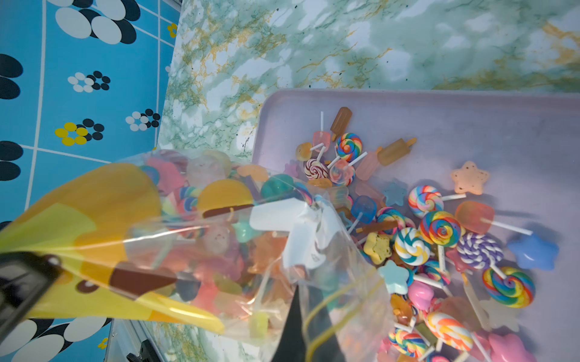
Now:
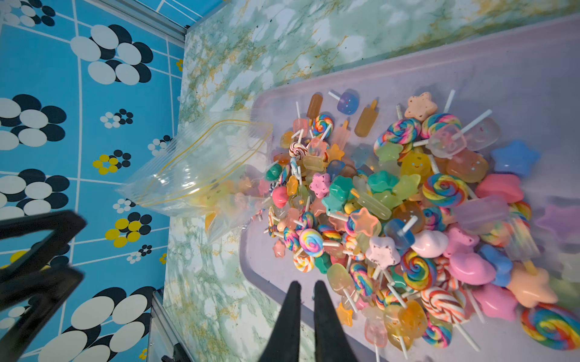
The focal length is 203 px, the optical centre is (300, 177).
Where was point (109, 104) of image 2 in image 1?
[81, 63]
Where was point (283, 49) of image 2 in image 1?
[308, 44]
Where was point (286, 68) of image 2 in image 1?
[309, 68]
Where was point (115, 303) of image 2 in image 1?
hidden
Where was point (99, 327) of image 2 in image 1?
[52, 316]
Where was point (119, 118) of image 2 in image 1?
[92, 81]
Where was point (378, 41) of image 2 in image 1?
[429, 64]
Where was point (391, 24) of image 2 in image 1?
[448, 49]
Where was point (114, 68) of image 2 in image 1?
[90, 20]
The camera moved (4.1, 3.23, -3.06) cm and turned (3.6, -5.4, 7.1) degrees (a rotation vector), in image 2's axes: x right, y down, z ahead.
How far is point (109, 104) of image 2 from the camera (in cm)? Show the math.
Same point in image 1: (81, 63)
Lens distortion: small, but non-square pixels can throw off triangulation
Estimated depth ≈ 50.2 cm
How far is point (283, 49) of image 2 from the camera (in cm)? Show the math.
Same point in image 1: (308, 44)
Lens distortion: small, but non-square pixels can throw off triangulation
Estimated depth ≈ 29.8 cm
